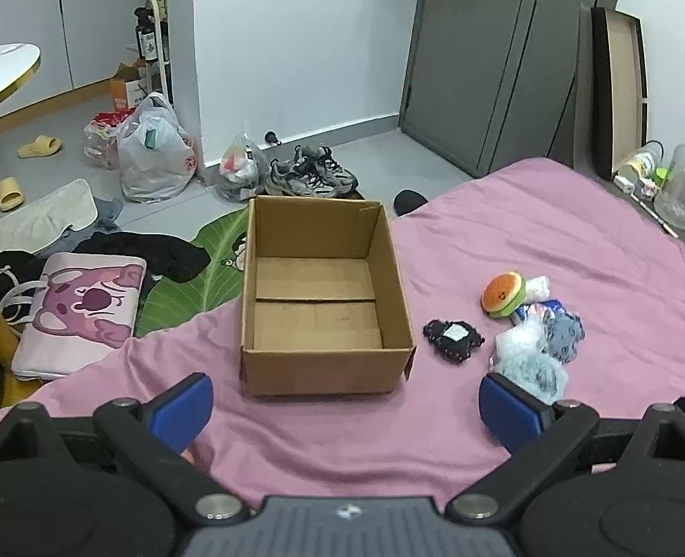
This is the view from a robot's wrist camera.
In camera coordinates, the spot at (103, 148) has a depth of 4.5 feet.
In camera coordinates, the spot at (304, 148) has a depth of 4.7 feet.
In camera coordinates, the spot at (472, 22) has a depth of 4.3 feet.
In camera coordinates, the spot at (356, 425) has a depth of 1.3 feet.
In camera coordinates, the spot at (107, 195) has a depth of 4.4 feet.
